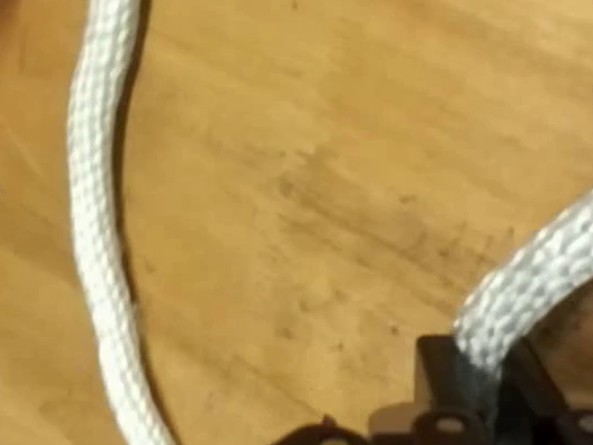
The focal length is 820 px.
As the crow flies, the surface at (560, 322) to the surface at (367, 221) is 5.4 centimeters.
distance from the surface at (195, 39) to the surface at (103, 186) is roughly 5.7 centimeters
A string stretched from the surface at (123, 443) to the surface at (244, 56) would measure 14.8 centimeters.
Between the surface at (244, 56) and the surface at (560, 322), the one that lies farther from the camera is the surface at (244, 56).
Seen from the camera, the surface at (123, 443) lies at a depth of 28.9 centimeters.
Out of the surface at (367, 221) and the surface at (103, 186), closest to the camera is the surface at (367, 221).
